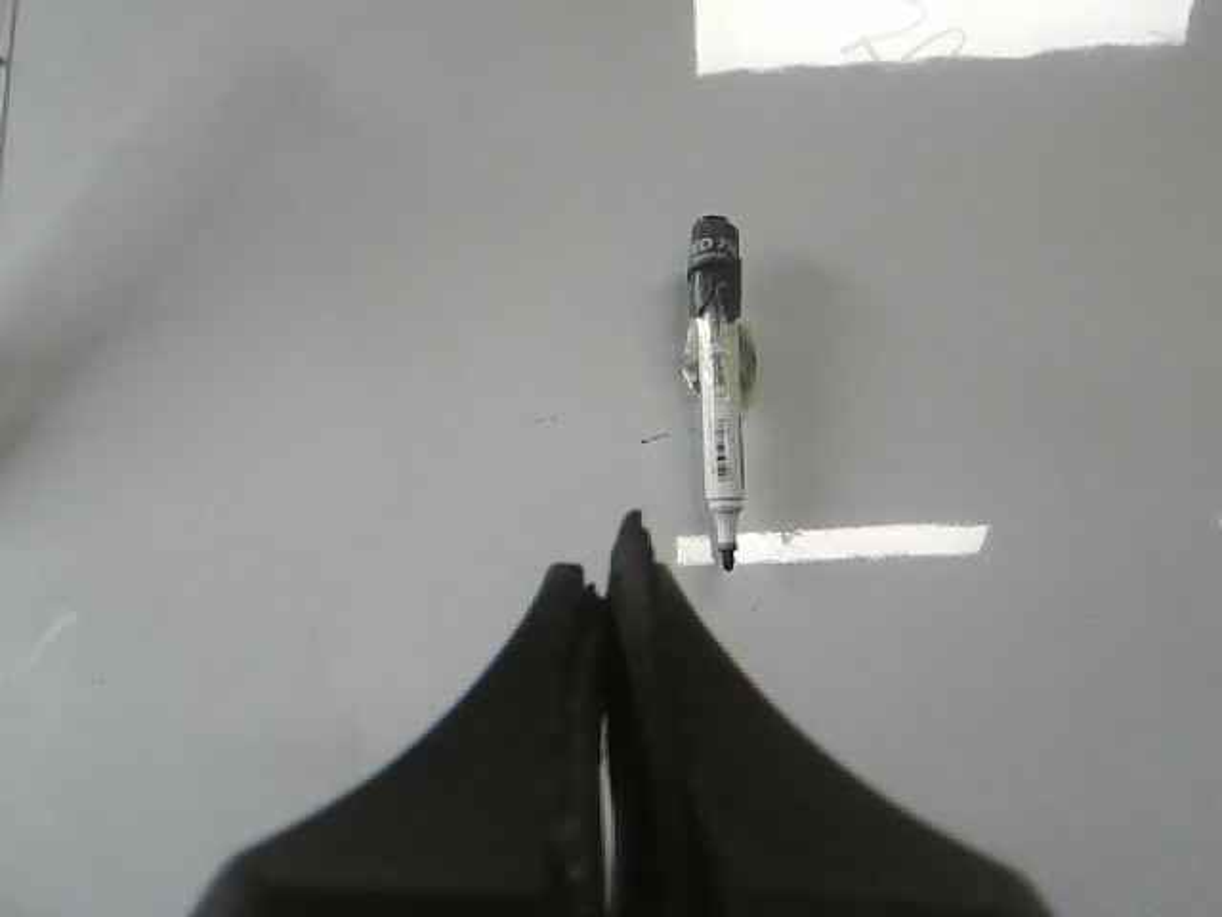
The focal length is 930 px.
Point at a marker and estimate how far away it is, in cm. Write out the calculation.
Pixel: (718, 352)
Opposite edges: (718, 216), (718, 553)
Apparent size = 553 - 216 = 337 px
Actual size ≈ 12.4 cm
Depth = focal length · actual size / apparent size = 930 · 12.4 / 337 = 34.2 cm
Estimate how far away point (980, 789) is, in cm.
34.7
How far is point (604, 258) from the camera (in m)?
0.397
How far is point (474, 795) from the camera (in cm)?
6.4
